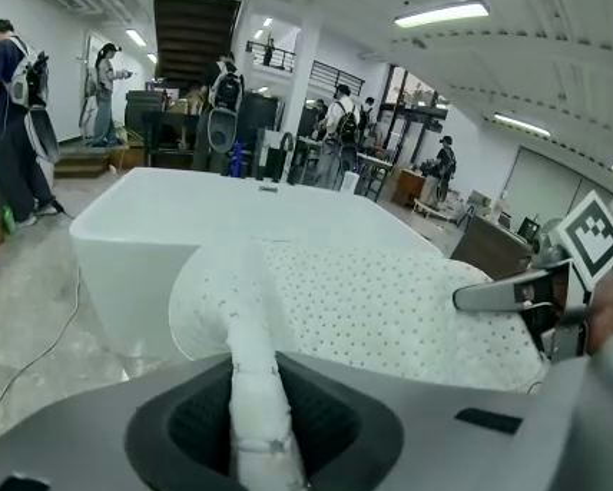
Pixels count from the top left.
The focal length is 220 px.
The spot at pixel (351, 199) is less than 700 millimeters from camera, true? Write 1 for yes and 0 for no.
0
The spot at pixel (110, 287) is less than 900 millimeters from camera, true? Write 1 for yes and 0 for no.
1
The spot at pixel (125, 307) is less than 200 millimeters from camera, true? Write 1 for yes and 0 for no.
0
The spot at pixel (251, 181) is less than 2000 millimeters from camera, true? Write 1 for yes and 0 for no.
1
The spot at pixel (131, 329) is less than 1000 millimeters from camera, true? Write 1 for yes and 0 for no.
1
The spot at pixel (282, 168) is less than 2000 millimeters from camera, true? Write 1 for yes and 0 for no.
0
